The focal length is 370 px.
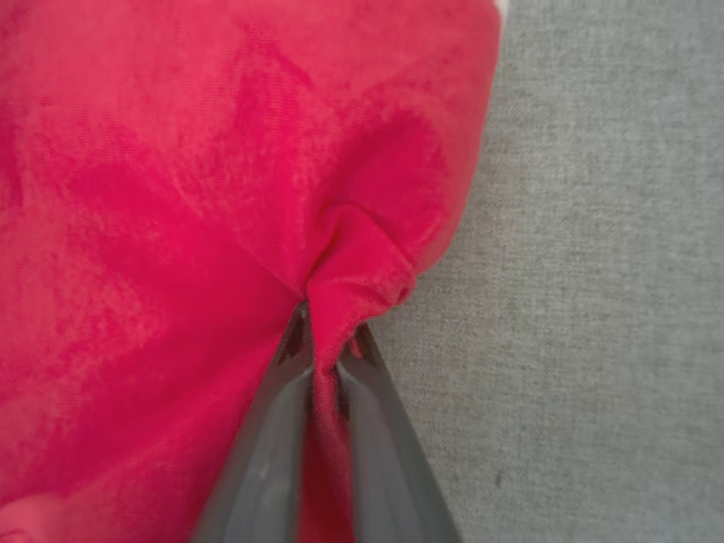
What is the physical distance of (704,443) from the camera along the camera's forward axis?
0.290 feet

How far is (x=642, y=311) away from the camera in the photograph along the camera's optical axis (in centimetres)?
9.1

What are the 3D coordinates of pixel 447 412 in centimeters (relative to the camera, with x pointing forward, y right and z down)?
(9.6, 2.2, 3.6)

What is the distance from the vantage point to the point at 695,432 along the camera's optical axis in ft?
0.291

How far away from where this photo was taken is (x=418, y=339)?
9.8 centimetres

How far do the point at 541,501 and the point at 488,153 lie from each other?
0.088 m

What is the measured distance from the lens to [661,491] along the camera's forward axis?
0.294 feet

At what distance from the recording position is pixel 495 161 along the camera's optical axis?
0.317ft

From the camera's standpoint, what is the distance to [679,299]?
0.294 ft

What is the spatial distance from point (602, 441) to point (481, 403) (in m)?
0.029

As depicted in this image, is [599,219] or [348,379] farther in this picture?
[599,219]

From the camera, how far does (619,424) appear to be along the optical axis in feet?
0.298

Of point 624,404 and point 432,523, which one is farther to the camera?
point 624,404

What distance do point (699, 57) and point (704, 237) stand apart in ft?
0.148

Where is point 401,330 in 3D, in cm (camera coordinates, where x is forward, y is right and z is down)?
(9.8, 1.0, 1.6)

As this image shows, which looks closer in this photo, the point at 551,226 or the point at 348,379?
the point at 348,379

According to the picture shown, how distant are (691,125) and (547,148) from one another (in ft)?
0.111

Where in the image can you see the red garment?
(143, 197)
